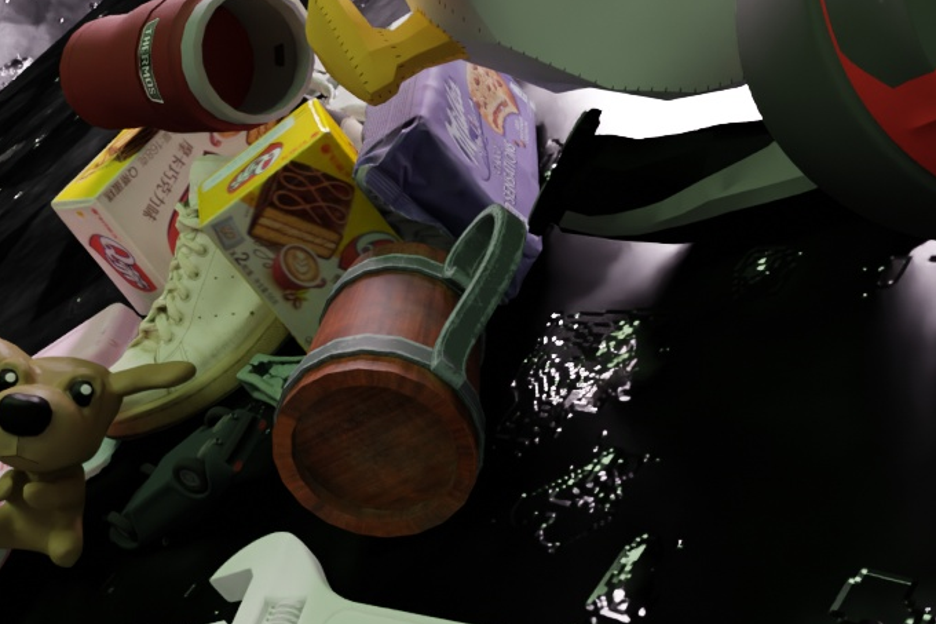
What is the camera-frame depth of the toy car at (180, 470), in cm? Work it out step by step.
Edges: (114, 544), (263, 408)
Real span across the line of sight ~ 9.8 cm
Apparent span = sqrt((263 - 114)**2 + (544 - 408)**2) = 202 px
Focal length ~ 1260 px
Depth = focal length * real span / apparent span = 1260 * 9.8 / 202 = 61.1 cm
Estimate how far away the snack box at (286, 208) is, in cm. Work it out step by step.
Edges: (201, 183), (320, 323)
Real span across the line of sight ~ 9.6 cm
Apparent span = sqrt((320 - 201)**2 + (323 - 183)**2) = 184 px
Depth = focal length * real span / apparent span = 1260 * 9.6 / 184 = 65.7 cm
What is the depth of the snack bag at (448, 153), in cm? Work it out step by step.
Edges: (448, 63), (448, 247)
Real span across the line of sight ~ 9.7 cm
Apparent span = 247 - 63 = 184 px
Depth = focal length * real span / apparent span = 1260 * 9.7 / 184 = 66.4 cm
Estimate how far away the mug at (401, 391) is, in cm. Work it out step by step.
Edges: (487, 208), (422, 532)
Real span across the line of sight ~ 13.5 cm
Apparent span = sqrt((487 - 422)**2 + (532 - 208)**2) = 330 px
Depth = focal length * real span / apparent span = 1260 * 13.5 / 330 = 51.5 cm
